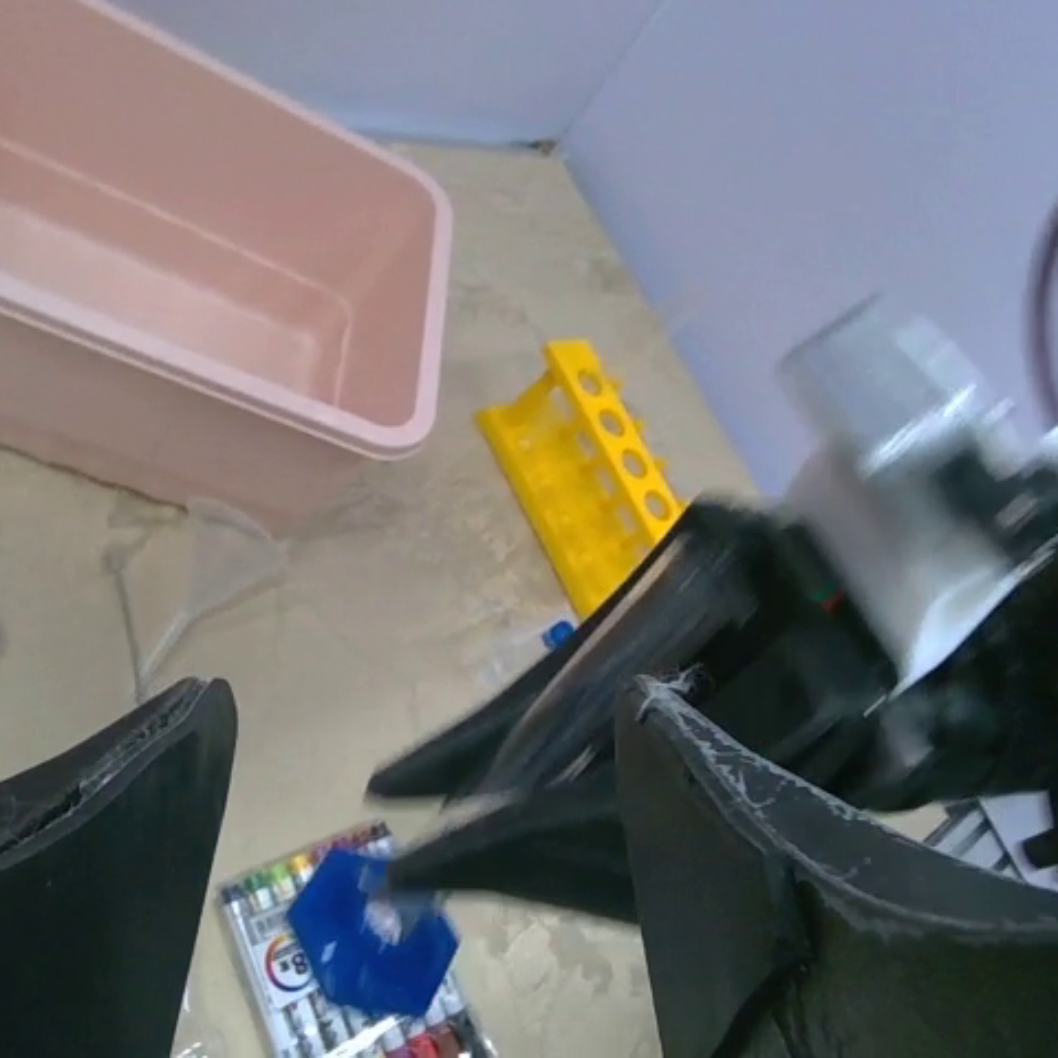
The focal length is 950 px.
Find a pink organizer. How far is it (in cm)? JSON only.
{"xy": [135, 263], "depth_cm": 58.8}
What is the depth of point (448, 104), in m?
0.848
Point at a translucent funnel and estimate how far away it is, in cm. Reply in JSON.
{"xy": [239, 556], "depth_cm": 53.9}
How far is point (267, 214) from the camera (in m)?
0.574
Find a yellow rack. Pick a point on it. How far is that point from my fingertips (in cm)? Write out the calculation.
Where the fingertips would meet: pixel (420, 698), depth ≈ 14.8 cm
Yellow rack: pixel (583, 468), depth ≈ 67.3 cm
Ahead = object depth - fingertip depth = 67.3 - 14.8 = 52.5 cm
Right of the fingertips ≈ 8.7 cm
Down from the fingertips ≈ -7.4 cm
Total distance = √(ahead² + right² + down²) = √(52.5² + 8.7² + (-7.4)²) = 53.7 cm
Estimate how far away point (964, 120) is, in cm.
68.8
